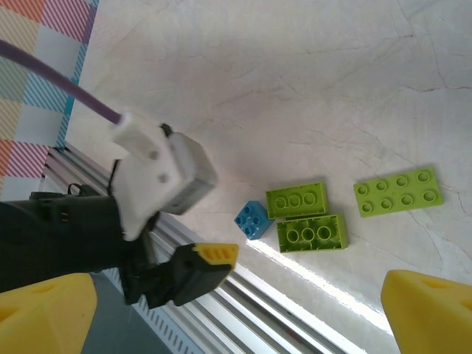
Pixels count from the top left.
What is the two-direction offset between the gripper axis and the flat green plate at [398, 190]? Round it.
The alignment correction needed for the flat green plate at [398, 190] in gripper coordinates is 14 cm to the right and 5 cm down.
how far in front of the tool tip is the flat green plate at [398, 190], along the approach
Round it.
Only counting the approach direction, the flat green plate is forward of the fingertip plane by 15 cm.
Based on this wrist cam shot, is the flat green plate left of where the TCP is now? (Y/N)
N.
